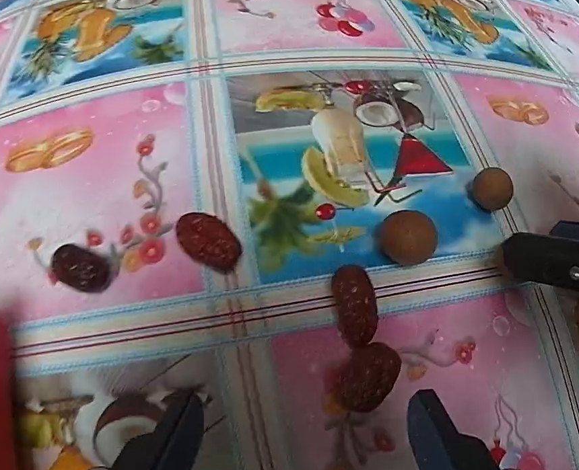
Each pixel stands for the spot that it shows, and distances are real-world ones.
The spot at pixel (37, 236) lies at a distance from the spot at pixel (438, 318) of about 0.186 metres.
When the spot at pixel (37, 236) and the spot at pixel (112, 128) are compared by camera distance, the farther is the spot at pixel (112, 128).
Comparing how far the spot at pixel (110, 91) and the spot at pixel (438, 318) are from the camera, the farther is the spot at pixel (110, 91).
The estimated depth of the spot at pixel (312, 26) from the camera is 0.257 metres.
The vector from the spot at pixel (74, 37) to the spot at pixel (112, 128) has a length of 0.113 metres.
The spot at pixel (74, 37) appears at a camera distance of 0.242 metres.
